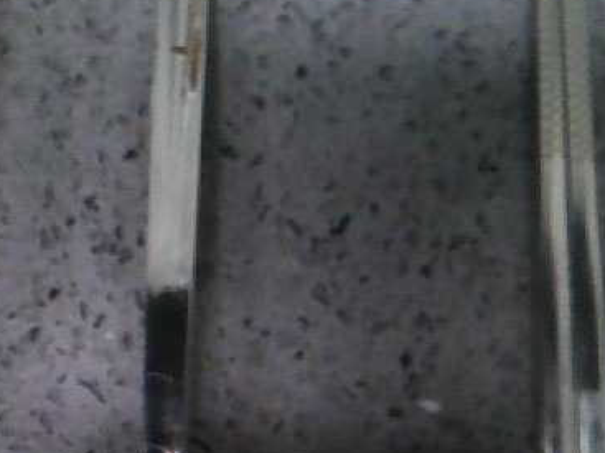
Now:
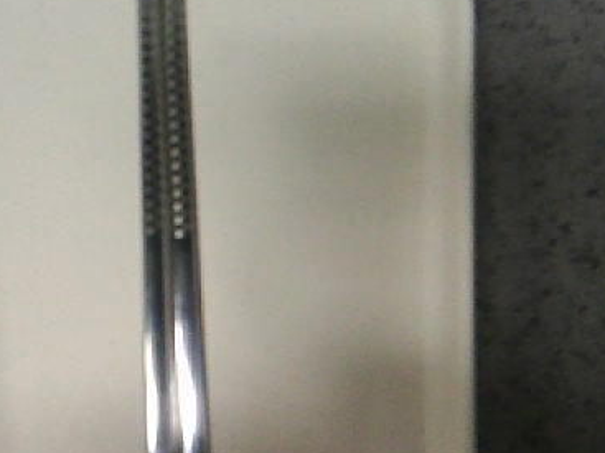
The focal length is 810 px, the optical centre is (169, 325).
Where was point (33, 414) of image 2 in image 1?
out of view
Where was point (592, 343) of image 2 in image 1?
[102, 371]
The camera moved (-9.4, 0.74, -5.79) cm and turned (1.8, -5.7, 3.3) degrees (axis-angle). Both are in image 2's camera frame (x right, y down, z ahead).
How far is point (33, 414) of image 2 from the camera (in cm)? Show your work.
In image 1: out of view, so can't triangulate
Depth: about 20.4 cm
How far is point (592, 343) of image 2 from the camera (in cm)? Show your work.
In image 1: (102, 371)
Lens distortion: small
With the camera's turn undone = (102, 371) rotated by (-1.8, 5.7, -3.3) degrees = (186, 398)
Disparity in x = 186 - 592 = -406 px
Pixels from centre = 186 - 169 = 17 px
Depth = (focal length * move right - pixels from centre * move ahead) / disparity = (810 * (-9.4) - 17 * (-5.79)) / (-406) = (-7614 - (-98.43)) / (-406) = -7515.57 / (-406) = 18.5 cm
